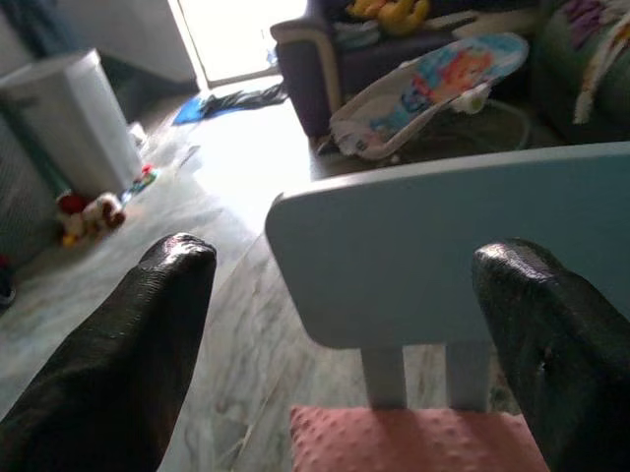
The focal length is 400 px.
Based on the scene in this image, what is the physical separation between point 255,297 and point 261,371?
0.239 metres

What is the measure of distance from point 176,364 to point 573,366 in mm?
71

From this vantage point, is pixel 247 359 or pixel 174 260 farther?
pixel 247 359

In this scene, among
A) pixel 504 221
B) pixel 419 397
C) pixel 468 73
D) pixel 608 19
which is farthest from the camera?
pixel 468 73

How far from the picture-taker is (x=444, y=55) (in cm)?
143.5

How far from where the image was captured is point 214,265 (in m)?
0.104

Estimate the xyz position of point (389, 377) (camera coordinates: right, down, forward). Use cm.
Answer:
(7.9, 15.8, 45.7)

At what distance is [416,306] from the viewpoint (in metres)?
0.390

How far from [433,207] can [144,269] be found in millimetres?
286

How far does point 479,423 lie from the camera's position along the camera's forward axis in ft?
1.443

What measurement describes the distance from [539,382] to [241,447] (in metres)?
0.905

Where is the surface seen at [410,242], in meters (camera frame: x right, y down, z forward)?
(0.080, 0.003, 0.352)

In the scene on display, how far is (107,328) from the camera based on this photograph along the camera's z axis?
0.064 metres

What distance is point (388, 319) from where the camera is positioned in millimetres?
403

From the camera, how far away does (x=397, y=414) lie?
0.461m

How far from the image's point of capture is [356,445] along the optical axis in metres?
0.436

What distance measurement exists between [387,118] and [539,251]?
4.773 feet

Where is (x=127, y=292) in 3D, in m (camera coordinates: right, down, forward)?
(-0.035, 0.010, 0.072)

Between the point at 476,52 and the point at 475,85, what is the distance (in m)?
0.171

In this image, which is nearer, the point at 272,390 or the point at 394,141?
the point at 272,390

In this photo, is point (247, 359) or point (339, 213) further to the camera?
point (247, 359)

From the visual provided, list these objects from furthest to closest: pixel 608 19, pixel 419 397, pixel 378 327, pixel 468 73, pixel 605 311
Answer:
pixel 468 73
pixel 608 19
pixel 419 397
pixel 378 327
pixel 605 311

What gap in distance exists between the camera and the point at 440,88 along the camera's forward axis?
4.638 ft
